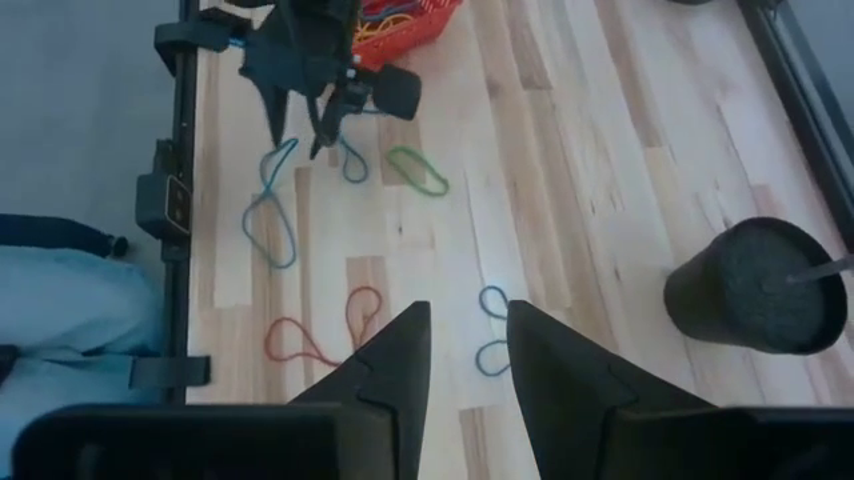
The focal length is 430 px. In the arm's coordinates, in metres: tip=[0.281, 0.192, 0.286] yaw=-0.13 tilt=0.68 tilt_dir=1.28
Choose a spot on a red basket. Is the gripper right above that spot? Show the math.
Red basket: pixel (390, 44)
Where the gripper would land: (397, 363)
Gap right in the image ≈ -0.020 m
Gap up in the image ≈ 0.336 m
Image right, in the arm's axes = (cos(yaw), sin(yaw)) = (cos(-0.13), sin(-0.13)) = (0.992, -0.130)
Image up, in the arm's axes = (-sin(yaw), cos(yaw)) = (0.130, 0.992)
Move = gap right * image right + gap up * image up = -0.020 * (0.992, -0.130) + 0.336 * (0.130, 0.992) = (0.024, 0.336) m
Goal = tip + move = (0.281, 0.192) + (0.024, 0.336) = (0.305, 0.528) m
Distance to move = sqrt(0.024^2 + 0.336^2) = 0.337 m
Lined up (within 0.02 m)? 0.337 >= 0.02, so no
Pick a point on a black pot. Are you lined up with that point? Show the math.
Black pot: pixel (734, 304)
Where the gripper would land: (397, 363)
Gap right in the image ≈ 0.281 m
Gap up in the image ≈ 0.049 m
Image right, in the arm's axes = (cos(yaw), sin(yaw)) = (cos(-0.13), sin(-0.13)) = (0.992, -0.130)
Image up, in the arm's axes = (-sin(yaw), cos(yaw)) = (0.130, 0.992)
Move = gap right * image right + gap up * image up = 0.281 * (0.992, -0.130) + 0.049 * (0.130, 0.992) = (0.285, 0.012) m
Goal = tip + move = (0.281, 0.192) + (0.285, 0.012) = (0.566, 0.204) m
Distance to move = sqrt(0.285^2 + 0.012^2) = 0.285 m
Lined up (within 0.02 m)? 0.285 >= 0.02, so no
